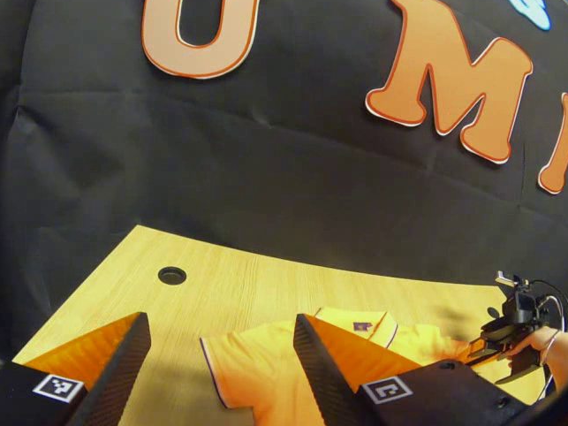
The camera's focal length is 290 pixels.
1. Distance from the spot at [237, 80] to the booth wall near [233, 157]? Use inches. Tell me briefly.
~6.7 in
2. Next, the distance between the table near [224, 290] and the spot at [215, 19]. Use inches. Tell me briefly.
They're about 22.6 in apart.
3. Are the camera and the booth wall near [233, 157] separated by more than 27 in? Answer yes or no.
no
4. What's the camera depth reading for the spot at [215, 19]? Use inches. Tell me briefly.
15.1 in.
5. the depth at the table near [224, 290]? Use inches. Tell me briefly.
The camera is 19.8 in from the table near [224, 290].
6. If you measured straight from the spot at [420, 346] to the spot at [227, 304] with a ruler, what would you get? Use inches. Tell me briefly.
About 14.9 in.
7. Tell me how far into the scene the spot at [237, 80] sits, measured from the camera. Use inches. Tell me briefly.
17.8 in or so.
